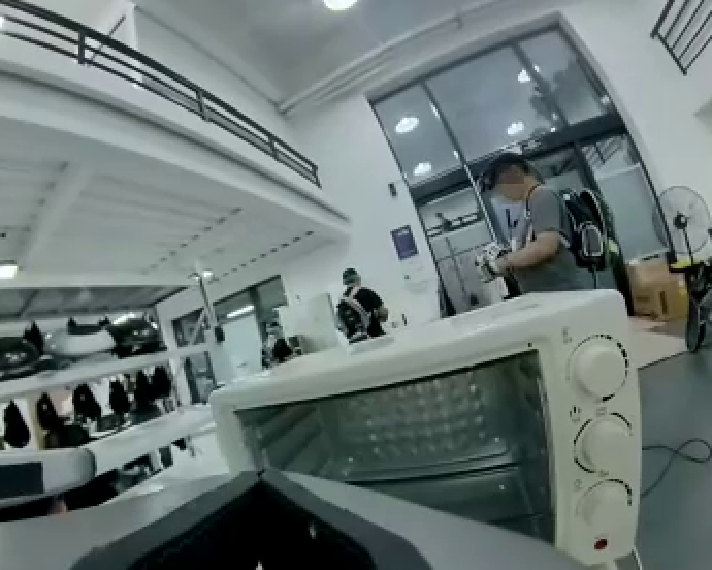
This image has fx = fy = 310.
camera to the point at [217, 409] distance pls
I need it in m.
Roughly 0.31 meters from the viewpoint.
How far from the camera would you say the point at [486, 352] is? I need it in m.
Its depth is about 0.25 meters.
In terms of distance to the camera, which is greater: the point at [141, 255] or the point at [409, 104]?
I think the point at [409, 104].
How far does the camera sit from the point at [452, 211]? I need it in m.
Roughly 4.43 meters from the viewpoint.
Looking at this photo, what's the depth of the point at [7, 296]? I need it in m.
Looks like 0.80 meters.
